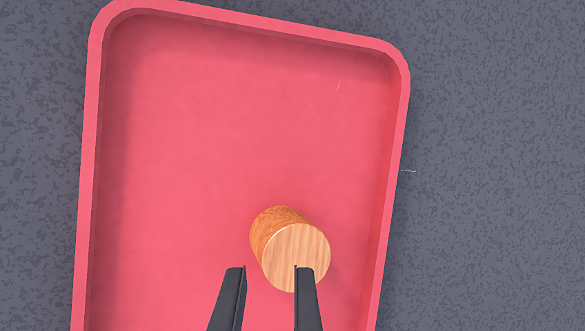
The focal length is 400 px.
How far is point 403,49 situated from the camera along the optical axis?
0.22 m

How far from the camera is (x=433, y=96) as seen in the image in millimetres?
229

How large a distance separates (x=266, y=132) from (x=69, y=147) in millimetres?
92

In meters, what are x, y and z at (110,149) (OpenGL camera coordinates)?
(-0.085, 0.007, -0.185)

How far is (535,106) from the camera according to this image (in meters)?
0.25

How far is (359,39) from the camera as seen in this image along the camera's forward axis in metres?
0.20

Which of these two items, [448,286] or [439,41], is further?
[448,286]

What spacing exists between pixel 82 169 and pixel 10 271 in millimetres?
62

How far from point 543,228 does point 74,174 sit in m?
0.28

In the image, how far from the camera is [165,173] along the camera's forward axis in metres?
0.19

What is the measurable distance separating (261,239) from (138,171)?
0.221ft

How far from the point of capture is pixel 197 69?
0.625ft

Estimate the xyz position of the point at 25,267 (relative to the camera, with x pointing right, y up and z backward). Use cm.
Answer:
(-12.4, -4.7, -18.5)

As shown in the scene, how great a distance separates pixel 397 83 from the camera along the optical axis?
0.687ft

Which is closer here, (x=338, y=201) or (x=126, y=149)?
(x=126, y=149)

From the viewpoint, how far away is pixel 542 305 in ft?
0.90

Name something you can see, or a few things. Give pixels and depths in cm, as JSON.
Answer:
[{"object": "tray", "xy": [227, 156], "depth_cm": 20.0}, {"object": "cylinder", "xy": [288, 246], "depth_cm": 17.6}]

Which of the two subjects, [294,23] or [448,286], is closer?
[294,23]
